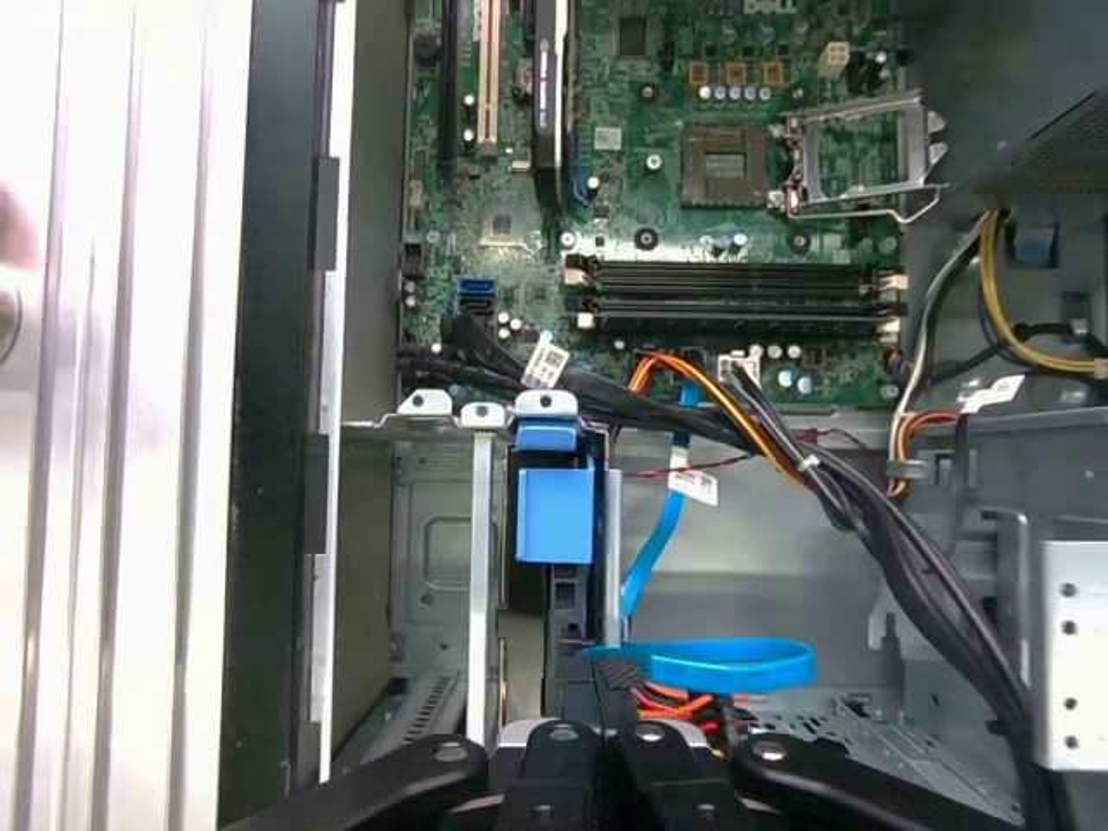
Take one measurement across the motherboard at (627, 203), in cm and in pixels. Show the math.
True size ~ 22.9 cm
Endpoints: (407, 203), (880, 203)
Apparent size = 880 - 407 = 473 px
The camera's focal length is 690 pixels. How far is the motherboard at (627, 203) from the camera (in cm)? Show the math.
Depth = focal length * true size / apparent size = 690 * 22.9 / 473 = 33.4 cm
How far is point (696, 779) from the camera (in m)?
0.097
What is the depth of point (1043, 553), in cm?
18.4
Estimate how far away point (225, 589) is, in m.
0.178
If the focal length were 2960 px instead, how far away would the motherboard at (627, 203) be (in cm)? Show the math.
Depth = focal length * true size / apparent size = 2960 * 22.9 / 473 = 143.3 cm
